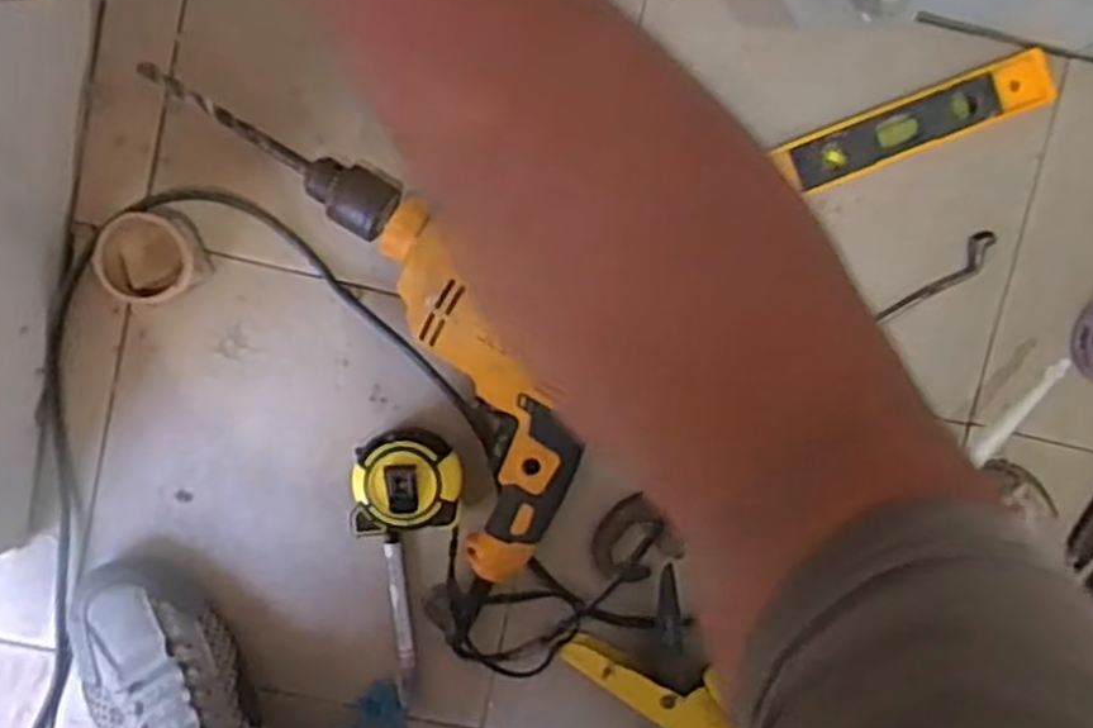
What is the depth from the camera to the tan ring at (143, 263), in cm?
61.4
